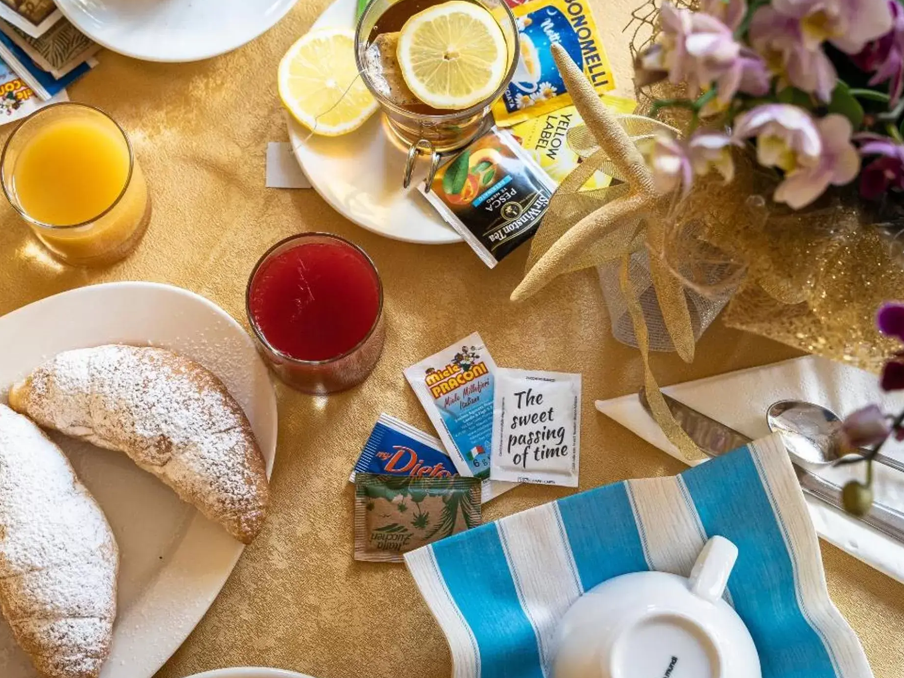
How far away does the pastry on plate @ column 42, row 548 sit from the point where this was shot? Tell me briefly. Roughly 67.0cm.
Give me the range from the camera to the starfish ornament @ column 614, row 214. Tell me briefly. It's 62.4cm away.
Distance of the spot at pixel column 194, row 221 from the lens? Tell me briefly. It's 74.6cm away.
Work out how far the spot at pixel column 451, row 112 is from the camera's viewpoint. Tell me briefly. The spot at pixel column 451, row 112 sits about 67.7cm away.
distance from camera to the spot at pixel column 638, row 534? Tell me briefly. Roughly 64.6cm.
